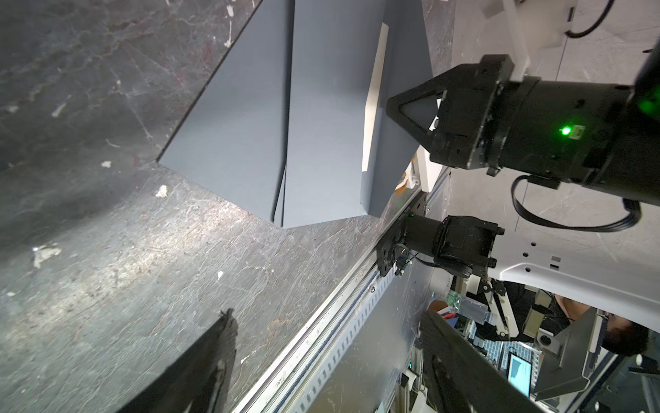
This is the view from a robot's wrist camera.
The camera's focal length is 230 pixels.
Along the gripper's own axes, the envelope at [321, 125] is offset from the fingertips by 1 centimeter to the left, 5 centimeters up and 17 centimeters forward.
